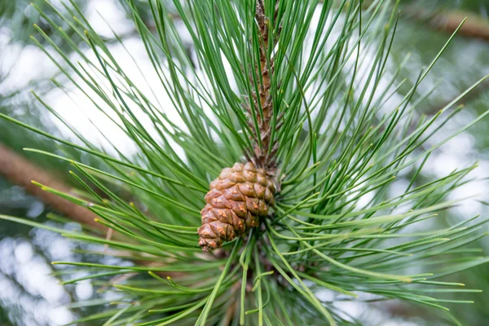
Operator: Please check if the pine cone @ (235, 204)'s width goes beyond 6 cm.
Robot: no
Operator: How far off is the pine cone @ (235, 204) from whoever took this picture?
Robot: roughly 38.7 cm
